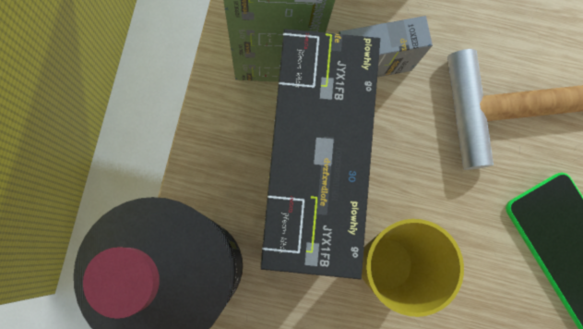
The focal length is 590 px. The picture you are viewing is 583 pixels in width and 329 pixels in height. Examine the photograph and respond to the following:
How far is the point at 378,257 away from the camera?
1.839ft

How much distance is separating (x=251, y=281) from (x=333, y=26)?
262 millimetres

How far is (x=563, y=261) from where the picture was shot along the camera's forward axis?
1.852 ft

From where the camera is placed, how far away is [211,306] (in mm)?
314

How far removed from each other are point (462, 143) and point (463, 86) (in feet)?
0.17

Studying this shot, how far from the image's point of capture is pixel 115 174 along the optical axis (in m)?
1.46

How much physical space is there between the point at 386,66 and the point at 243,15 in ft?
0.59

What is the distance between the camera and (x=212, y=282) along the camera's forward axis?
1.019 ft

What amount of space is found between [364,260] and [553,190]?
0.22m

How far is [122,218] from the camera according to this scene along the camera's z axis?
30.8 cm

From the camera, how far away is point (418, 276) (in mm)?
536

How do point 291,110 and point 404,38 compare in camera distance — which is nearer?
point 291,110

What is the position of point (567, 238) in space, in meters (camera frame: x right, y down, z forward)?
(0.257, 0.070, 0.568)

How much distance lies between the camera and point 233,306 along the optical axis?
1.807ft

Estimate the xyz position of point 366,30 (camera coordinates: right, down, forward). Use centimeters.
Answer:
(6.4, -11.5, 52.0)

